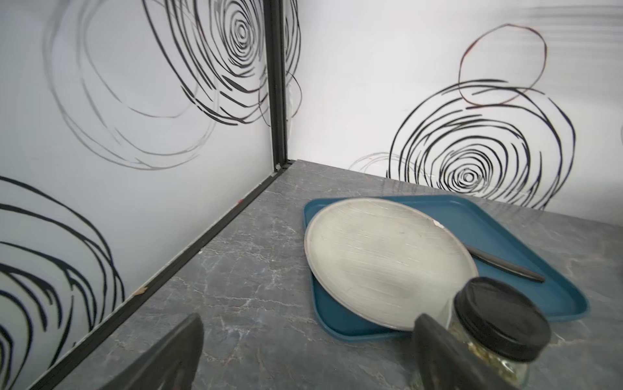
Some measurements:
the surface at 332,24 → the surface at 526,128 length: 410 millimetres
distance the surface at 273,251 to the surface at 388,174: 348 millimetres
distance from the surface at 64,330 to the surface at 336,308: 287 millimetres
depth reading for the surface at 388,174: 520 millimetres
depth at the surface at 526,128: 398 millimetres
